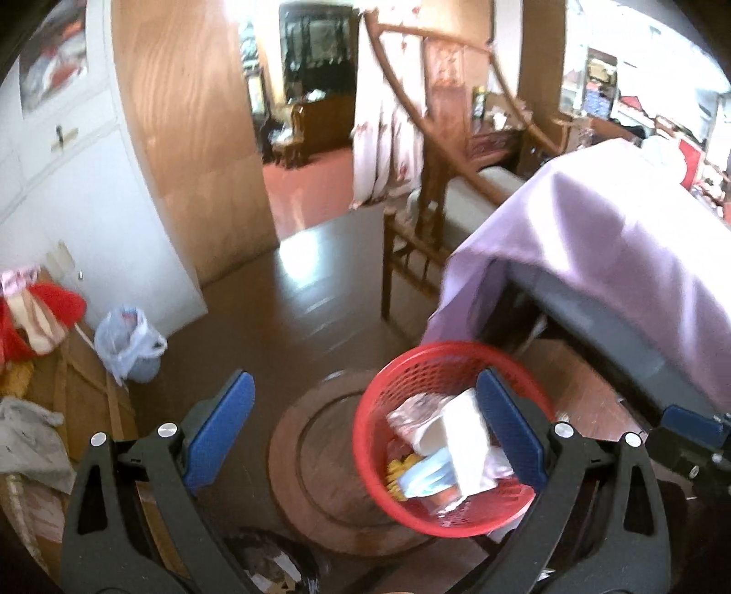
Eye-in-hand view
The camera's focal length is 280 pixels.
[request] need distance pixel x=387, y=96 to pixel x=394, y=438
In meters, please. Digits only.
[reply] 1.789
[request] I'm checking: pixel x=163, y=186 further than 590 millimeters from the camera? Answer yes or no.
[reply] Yes
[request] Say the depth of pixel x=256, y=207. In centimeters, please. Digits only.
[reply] 135.0
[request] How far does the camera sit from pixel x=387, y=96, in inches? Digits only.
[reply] 56.5
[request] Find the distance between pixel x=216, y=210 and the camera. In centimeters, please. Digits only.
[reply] 119.7
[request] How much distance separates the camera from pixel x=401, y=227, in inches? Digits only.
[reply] 28.2
